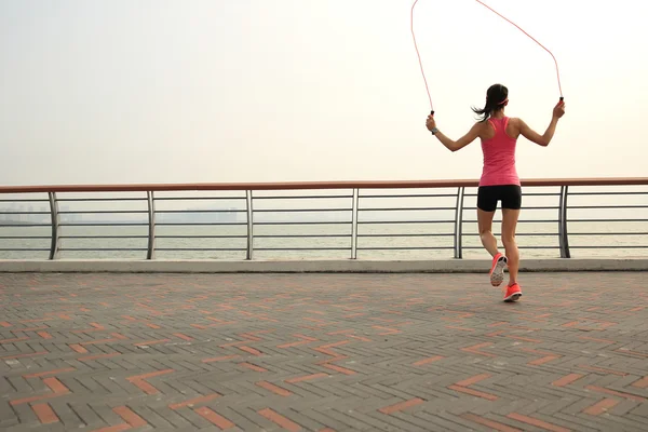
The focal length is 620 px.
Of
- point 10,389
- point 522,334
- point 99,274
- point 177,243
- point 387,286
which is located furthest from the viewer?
point 177,243

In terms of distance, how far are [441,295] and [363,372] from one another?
3213 mm

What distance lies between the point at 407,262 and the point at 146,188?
3.94 m

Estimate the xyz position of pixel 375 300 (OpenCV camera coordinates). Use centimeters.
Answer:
(50, 82, 604)

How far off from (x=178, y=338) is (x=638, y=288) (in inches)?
198

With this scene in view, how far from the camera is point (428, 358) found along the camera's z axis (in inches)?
142

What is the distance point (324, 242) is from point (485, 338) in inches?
1573

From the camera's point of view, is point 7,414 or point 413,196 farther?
point 413,196

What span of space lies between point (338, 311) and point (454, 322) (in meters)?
1.05

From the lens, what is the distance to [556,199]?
9188 mm

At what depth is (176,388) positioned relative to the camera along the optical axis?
3.03 m

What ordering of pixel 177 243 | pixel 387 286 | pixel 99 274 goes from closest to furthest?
pixel 387 286 → pixel 99 274 → pixel 177 243

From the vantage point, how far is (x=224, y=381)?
10.3ft

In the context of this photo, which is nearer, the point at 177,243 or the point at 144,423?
the point at 144,423

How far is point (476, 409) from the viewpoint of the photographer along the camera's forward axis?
8.75ft

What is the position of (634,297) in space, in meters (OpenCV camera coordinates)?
(3.00, 0.79, 6.01)

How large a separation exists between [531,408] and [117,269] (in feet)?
24.8

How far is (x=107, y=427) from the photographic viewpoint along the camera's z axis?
8.13 feet

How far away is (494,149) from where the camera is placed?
588 cm

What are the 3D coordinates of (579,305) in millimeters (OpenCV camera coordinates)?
(2287, 798, 5570)

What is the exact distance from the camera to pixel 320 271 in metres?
8.91

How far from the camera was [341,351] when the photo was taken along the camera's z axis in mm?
3795

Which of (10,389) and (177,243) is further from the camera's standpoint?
(177,243)
